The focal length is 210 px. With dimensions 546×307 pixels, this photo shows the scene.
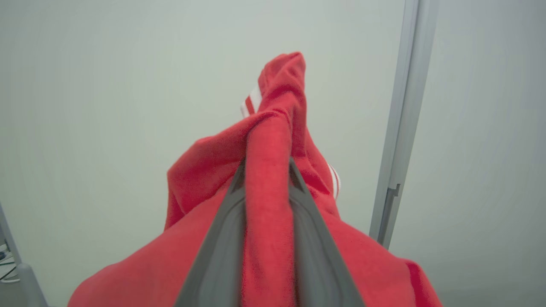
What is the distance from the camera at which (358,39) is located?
1.348 feet

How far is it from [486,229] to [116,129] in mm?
955

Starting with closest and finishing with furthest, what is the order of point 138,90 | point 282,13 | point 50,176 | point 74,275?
point 282,13 → point 138,90 → point 50,176 → point 74,275

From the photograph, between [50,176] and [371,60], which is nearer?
[371,60]

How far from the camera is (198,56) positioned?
1.367 feet

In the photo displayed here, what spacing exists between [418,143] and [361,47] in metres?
0.25

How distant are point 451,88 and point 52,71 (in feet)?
2.80

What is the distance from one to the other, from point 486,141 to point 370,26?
1.268ft

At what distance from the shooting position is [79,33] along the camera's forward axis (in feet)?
1.32

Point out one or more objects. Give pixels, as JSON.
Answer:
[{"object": "garment", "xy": [222, 170]}]

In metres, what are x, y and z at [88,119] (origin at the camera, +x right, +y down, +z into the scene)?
(-0.403, -0.064, 0.447)

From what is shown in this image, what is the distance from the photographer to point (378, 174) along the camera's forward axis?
488 millimetres

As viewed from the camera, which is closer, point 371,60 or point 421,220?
point 371,60

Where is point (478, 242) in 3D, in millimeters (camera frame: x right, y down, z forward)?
(564, 259, 540)

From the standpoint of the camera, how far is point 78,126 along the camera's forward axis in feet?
1.48

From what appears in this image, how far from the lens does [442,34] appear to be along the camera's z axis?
405 millimetres

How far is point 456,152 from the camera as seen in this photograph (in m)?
0.47

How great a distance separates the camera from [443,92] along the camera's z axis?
43.8cm
